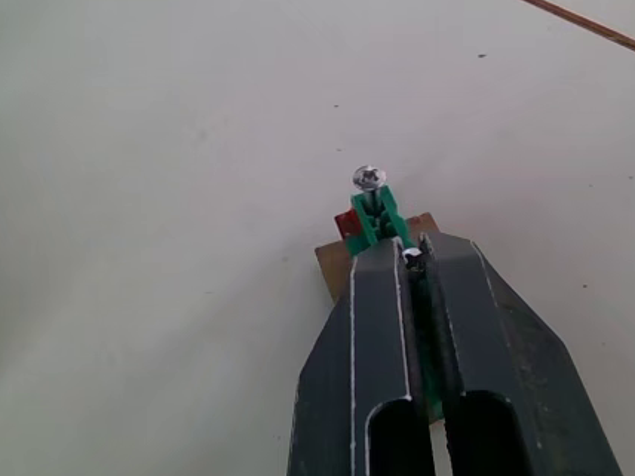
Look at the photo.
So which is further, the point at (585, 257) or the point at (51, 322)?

point at (51, 322)

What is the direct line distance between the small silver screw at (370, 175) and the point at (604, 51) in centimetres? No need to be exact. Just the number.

9

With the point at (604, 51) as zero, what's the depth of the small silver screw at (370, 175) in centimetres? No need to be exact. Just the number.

-4

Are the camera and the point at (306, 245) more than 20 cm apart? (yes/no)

no

